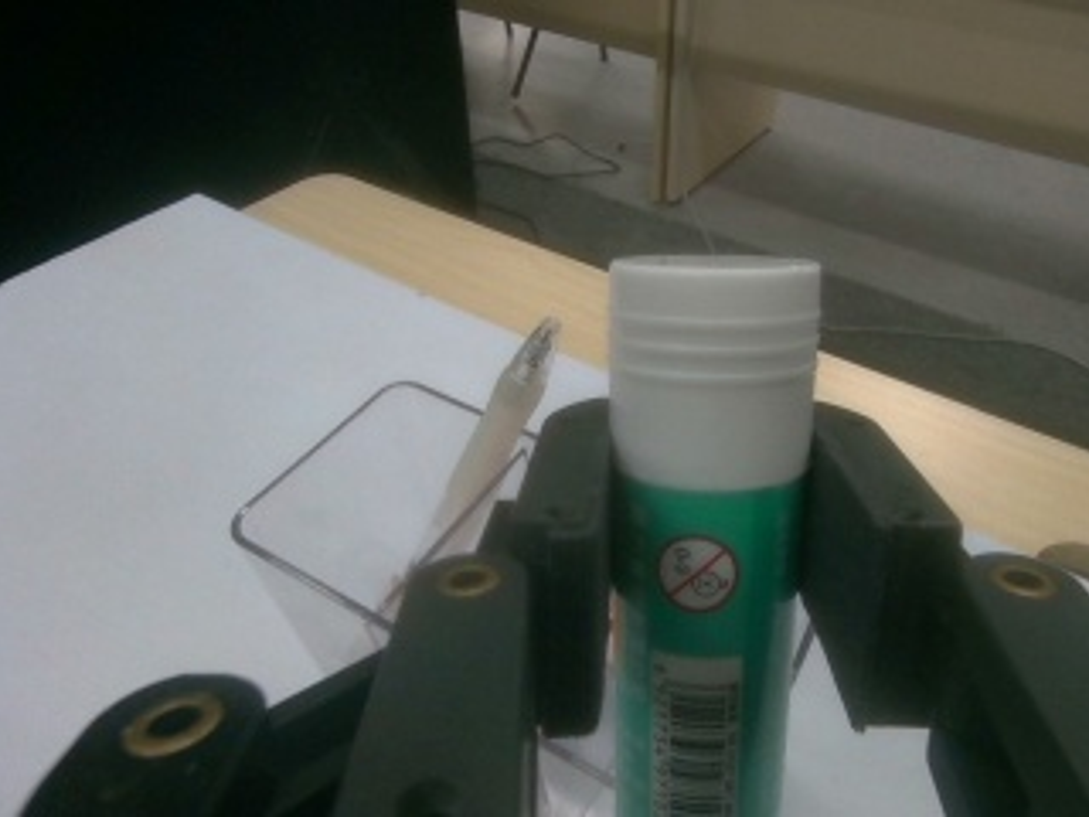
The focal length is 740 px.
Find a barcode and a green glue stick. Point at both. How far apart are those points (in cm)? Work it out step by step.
Barcode: at (695, 685), depth: about 8.3 cm
Green glue stick: at (712, 314), depth: about 7.0 cm
Difference in the image plane: about 4.0 cm
Depth difference = 8.3 - 7.0 = 1.3 cm
Total distance = sqrt(difference in the image plane^2 + depth difference^2) = sqrt(4.0^2 + 1.3^2) = 4.2 cm
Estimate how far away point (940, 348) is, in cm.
145.0
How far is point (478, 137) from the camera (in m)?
2.01
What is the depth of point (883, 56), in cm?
138.0
